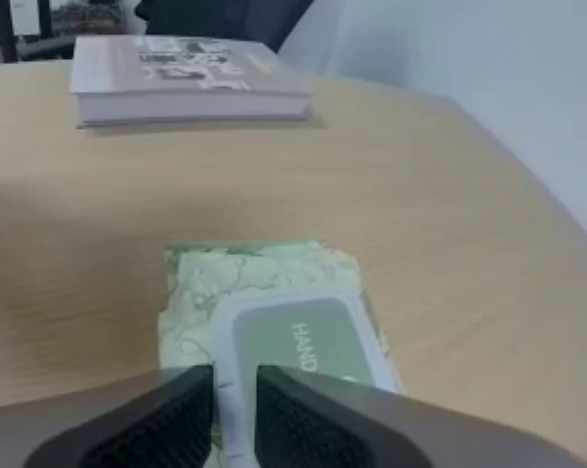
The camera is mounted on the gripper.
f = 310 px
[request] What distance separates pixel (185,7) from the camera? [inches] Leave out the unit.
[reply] 27.7
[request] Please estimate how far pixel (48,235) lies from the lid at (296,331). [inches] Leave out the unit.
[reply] 7.0
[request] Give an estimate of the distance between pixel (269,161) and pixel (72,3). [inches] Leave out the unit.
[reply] 104.2
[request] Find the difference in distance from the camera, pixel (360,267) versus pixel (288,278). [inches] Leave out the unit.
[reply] 4.1
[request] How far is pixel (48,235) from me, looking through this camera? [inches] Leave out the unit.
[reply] 6.7
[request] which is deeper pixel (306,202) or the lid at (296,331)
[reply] pixel (306,202)
